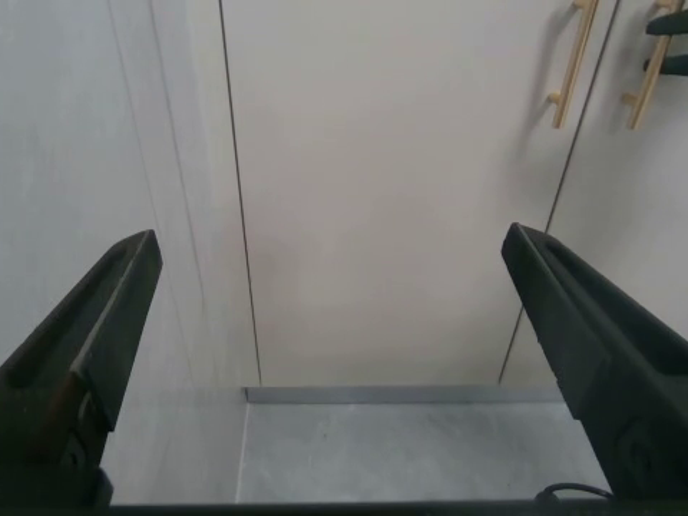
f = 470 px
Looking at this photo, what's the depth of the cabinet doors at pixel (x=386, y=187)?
59.5 cm
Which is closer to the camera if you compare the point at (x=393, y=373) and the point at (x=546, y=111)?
The point at (x=546, y=111)
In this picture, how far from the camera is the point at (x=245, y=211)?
59.4 cm
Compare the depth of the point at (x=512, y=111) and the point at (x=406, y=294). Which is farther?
The point at (x=406, y=294)
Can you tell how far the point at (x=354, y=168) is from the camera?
57.5 cm
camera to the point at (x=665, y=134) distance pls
59.3 cm
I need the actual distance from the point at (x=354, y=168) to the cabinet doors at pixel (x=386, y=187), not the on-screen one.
4.9 cm
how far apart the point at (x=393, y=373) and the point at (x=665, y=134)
50.4 cm
